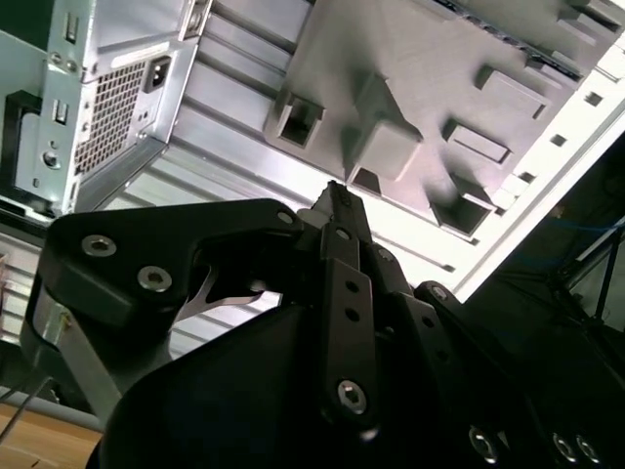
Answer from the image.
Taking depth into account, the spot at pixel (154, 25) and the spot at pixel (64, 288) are 19 centimeters apart.
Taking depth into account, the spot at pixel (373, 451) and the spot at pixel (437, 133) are 31 centimeters apart.
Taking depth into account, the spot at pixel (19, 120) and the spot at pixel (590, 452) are 24 centimeters apart.
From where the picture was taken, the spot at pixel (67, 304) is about 8 centimeters away.
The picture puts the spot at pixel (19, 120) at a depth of 18 centimeters.
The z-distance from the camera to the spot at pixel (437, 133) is 33 centimeters.
